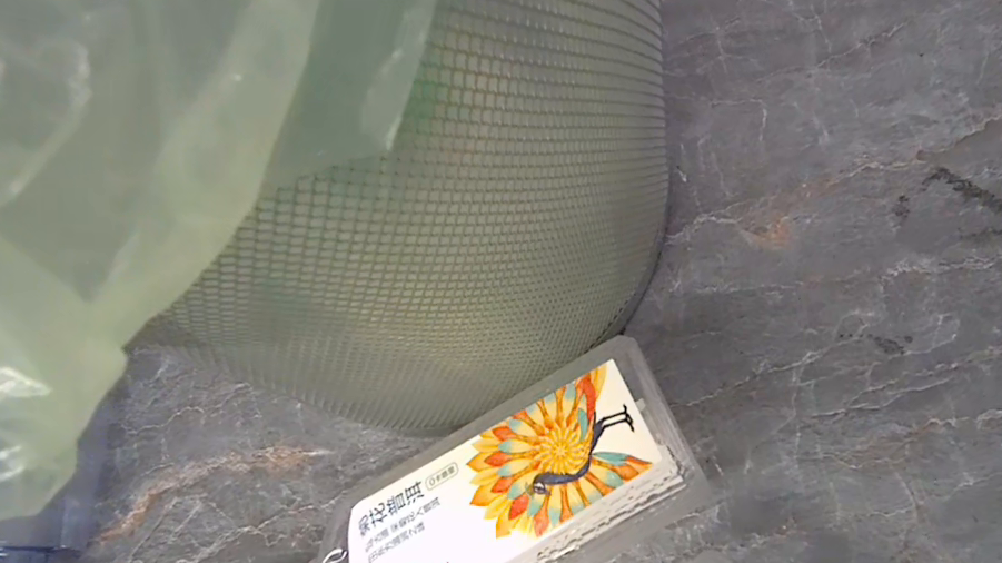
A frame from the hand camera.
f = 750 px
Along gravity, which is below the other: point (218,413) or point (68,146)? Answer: point (218,413)
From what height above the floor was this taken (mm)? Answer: 309 mm
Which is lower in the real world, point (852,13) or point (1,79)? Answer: point (852,13)
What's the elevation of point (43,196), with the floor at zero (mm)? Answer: 245 mm
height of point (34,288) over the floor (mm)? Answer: 238 mm
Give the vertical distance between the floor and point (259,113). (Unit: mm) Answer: 234 mm
